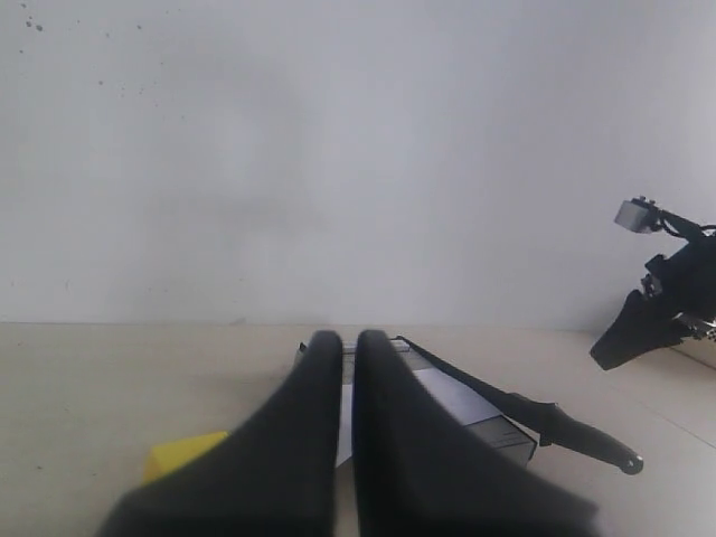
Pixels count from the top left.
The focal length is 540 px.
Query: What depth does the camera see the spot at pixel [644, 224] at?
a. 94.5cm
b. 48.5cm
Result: b
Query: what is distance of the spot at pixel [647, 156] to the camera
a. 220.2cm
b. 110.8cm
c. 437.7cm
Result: b
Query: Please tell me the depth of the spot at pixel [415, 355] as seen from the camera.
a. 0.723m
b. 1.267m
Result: a
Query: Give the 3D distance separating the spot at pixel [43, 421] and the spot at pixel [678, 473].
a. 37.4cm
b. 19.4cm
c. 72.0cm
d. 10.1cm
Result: c
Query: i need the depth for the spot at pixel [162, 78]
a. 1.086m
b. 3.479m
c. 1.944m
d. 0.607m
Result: d
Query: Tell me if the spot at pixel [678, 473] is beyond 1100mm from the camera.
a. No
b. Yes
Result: a
